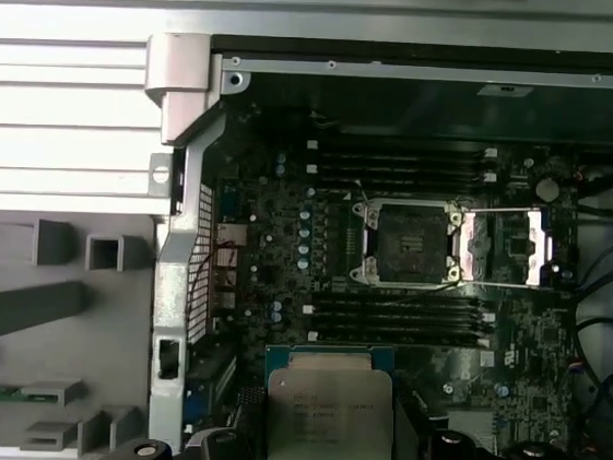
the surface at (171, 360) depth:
21.8 cm
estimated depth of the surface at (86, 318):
38.0 cm
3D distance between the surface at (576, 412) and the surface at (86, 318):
43.3 cm
